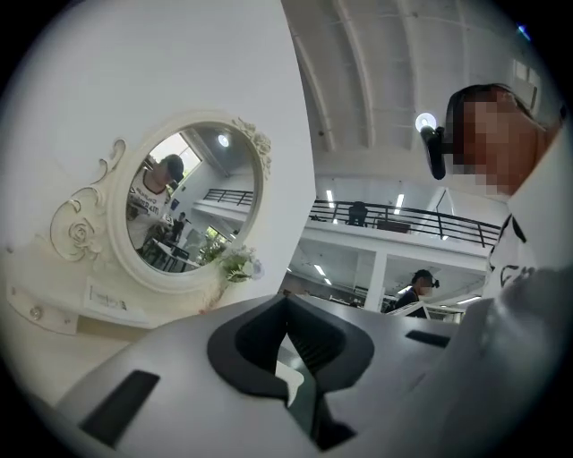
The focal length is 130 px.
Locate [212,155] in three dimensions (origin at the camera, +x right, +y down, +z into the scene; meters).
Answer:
(-0.253, -0.263, 0.419)

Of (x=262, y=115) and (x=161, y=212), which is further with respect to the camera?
(x=262, y=115)

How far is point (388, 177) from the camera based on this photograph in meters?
2.849

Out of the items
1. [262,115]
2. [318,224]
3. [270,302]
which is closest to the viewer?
[270,302]

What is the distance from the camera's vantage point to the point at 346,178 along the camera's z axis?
354.6 cm

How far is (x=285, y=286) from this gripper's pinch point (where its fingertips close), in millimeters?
4875

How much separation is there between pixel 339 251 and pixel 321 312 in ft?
10.300

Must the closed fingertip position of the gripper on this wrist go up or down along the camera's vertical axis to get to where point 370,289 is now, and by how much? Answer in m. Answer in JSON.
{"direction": "down", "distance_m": 0.964}

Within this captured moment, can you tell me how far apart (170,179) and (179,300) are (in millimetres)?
394

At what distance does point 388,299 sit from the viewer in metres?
2.022

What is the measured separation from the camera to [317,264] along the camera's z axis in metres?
4.036

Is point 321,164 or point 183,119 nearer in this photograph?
point 183,119

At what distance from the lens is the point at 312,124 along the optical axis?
10.862 ft

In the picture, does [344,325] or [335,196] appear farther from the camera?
[335,196]

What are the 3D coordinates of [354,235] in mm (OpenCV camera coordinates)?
(1372, 134, 2432)

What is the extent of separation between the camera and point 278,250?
2.780 ft

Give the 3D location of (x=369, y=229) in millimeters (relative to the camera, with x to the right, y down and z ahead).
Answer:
(1647, 13, 2359)

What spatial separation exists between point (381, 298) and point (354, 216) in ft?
5.754

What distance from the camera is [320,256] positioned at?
357.3 centimetres

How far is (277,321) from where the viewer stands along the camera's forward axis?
0.088m

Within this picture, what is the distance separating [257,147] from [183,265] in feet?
1.770

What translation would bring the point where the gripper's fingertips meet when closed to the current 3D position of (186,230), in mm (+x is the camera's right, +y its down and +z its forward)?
(-334, -48, 293)

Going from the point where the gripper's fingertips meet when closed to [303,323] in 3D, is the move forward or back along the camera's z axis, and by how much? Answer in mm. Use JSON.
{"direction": "back", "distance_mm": 30}

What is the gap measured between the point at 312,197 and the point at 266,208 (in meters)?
0.706

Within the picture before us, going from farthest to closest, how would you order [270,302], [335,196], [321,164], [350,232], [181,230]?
1. [335,196]
2. [321,164]
3. [350,232]
4. [181,230]
5. [270,302]

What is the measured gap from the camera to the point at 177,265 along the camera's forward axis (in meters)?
0.380

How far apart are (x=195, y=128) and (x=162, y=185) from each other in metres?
0.201
